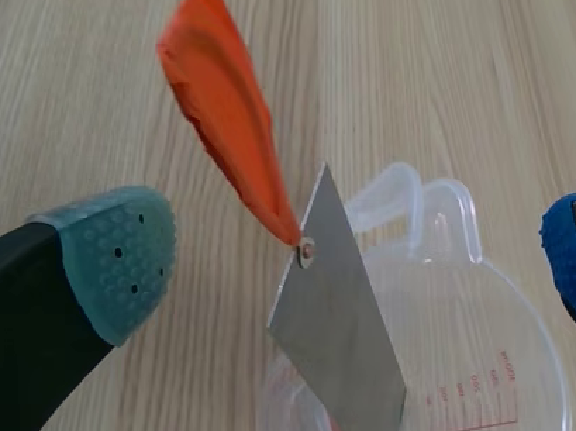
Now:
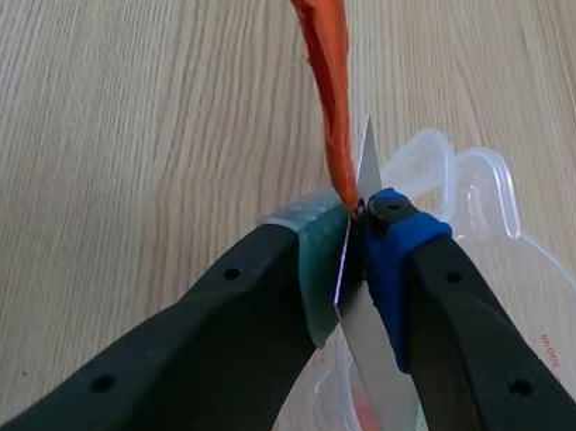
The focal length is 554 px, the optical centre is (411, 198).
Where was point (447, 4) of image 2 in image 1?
[421, 39]
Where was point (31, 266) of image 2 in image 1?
hidden
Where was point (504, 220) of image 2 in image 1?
[467, 246]
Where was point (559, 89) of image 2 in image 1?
[528, 118]
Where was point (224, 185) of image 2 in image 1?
[208, 209]
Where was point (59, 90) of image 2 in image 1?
[55, 122]
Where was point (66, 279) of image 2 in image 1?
hidden
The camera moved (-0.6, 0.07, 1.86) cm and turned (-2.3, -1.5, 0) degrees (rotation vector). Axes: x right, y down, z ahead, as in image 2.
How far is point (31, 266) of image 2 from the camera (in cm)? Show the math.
In image 1: hidden, so can't triangulate
Estimated depth ~ 18.2 cm
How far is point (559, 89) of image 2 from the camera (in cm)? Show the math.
In image 1: (528, 118)
Lens distortion: small
Corrected for the turn = (528, 118) rotated by (2.3, 1.5, 0) degrees = (544, 95)
Disparity in x = 544 - 559 = -15 px
Pixels from centre = 544 - 411 = 133 px
Depth = (focal length * move right - pixels from centre * move ahead) / disparity = (554 * (-0.6) - 133 * 1.86) / (-15) = (-332.4 - 247.38) / (-15) = -579.78 / (-15) = 38.7 cm
